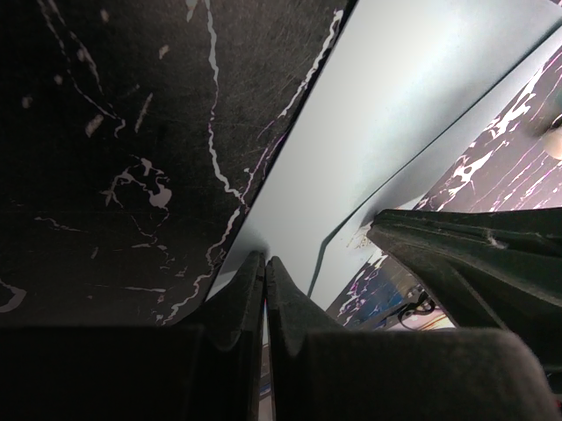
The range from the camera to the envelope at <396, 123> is 0.127m.
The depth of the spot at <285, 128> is 0.101m.
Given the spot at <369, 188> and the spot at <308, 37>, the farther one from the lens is the spot at <369, 188>.
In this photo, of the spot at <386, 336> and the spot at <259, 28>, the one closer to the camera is the spot at <386, 336>.
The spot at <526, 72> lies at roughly 0.150m from the camera.
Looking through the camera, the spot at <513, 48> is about 0.131m away.
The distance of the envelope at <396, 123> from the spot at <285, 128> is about 0.046m.
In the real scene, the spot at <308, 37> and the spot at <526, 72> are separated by 0.113m, point to point.
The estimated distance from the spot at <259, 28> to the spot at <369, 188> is 0.094m.
